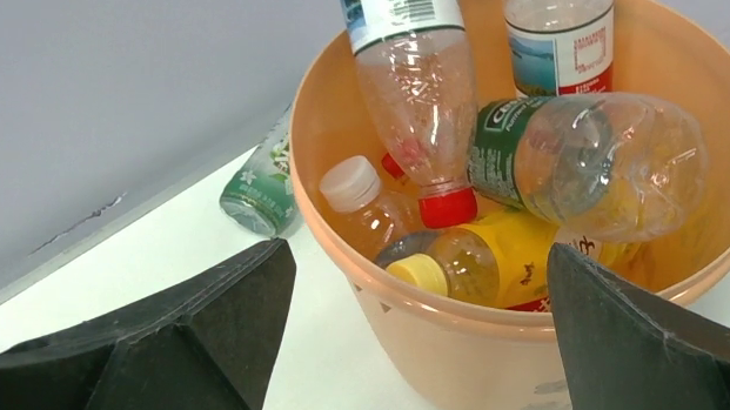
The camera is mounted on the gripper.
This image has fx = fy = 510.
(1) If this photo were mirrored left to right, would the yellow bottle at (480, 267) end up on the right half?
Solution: no
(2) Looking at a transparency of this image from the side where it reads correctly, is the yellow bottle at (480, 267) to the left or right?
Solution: right
